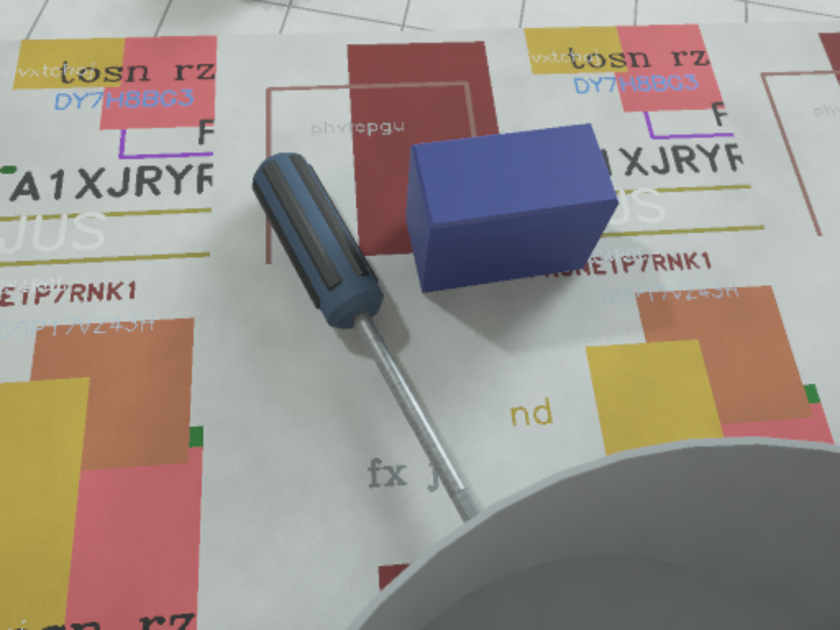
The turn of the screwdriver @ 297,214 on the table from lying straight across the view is 61°.
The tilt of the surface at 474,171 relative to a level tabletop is 0°.
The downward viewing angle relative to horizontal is 65°.
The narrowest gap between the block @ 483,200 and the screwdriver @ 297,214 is 1.6 cm.
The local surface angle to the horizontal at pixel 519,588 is 0°.
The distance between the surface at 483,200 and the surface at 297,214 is 7.2 cm.
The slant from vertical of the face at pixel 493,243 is 0°.
